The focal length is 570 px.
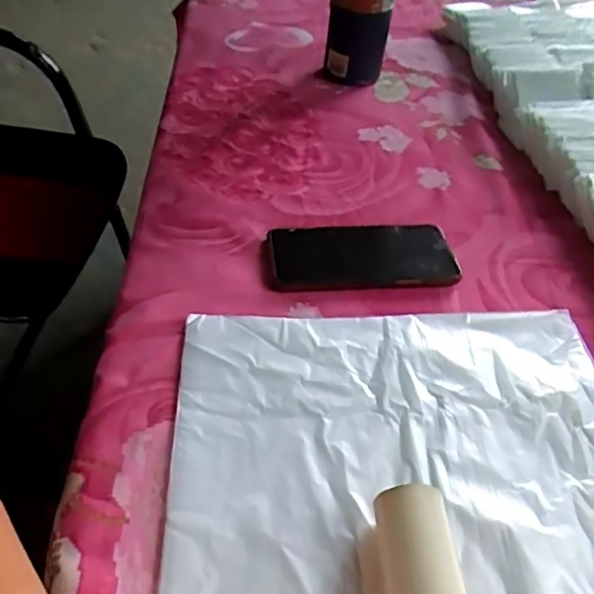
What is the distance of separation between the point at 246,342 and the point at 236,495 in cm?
11.9

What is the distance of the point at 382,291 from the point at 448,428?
5.30 inches

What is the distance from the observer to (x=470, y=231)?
0.550 meters

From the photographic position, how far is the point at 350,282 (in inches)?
19.06

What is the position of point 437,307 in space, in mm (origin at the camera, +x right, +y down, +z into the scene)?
(116, 9, 473)

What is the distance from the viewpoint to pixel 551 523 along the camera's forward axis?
1.119ft

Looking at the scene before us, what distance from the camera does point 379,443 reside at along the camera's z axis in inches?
14.89

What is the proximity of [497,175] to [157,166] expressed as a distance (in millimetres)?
358

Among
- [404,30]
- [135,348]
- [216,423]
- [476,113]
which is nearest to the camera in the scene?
[216,423]

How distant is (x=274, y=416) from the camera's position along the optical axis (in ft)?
1.277

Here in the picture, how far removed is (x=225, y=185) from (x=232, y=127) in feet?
0.360

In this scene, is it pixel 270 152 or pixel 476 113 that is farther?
pixel 476 113

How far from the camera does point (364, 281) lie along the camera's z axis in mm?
484

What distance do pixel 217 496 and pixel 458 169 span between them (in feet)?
1.427

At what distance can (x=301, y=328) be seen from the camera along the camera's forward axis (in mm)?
440

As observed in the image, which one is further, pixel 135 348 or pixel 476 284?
pixel 476 284

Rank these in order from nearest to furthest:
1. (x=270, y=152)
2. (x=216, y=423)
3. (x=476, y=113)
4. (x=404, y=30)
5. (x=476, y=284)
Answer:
(x=216, y=423), (x=476, y=284), (x=270, y=152), (x=476, y=113), (x=404, y=30)

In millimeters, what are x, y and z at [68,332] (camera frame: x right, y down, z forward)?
(-449, 70, 1132)

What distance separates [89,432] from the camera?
0.376 m

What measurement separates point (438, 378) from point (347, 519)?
127 mm

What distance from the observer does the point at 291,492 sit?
1.150ft

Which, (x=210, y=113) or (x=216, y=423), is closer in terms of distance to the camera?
(x=216, y=423)

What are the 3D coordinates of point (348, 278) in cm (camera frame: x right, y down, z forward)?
(4.3, -1.5, 48.4)
